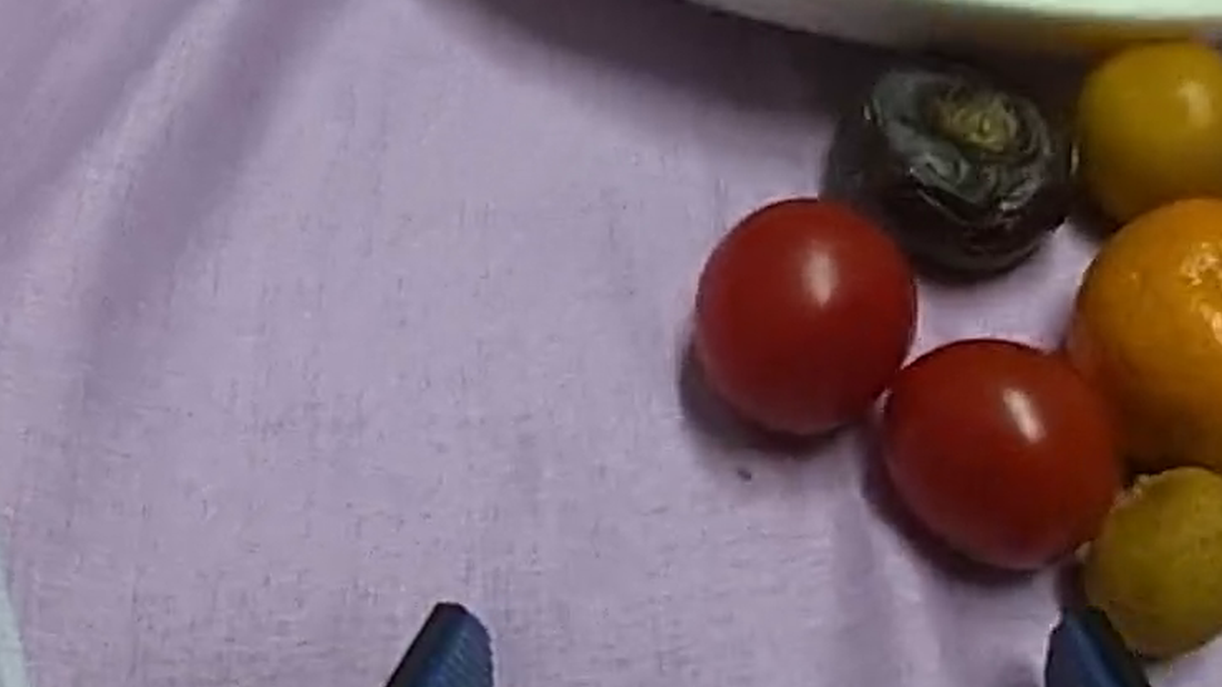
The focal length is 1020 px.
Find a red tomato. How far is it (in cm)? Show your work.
Position in the image: (806, 311)
Edges: (736, 409), (869, 220)
Apparent size = √((869 - 736)² + (409 - 220)²) = 231 px
Actual size ≈ 3.0 cm
Distance = focal length · actual size / apparent size = 1020 · 3.0 / 231 = 13.2 cm
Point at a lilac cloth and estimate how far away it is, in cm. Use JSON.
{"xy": [262, 213], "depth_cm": 14.9}
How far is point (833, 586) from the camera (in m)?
0.13
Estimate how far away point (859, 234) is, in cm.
13.3
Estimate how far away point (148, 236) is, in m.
0.14
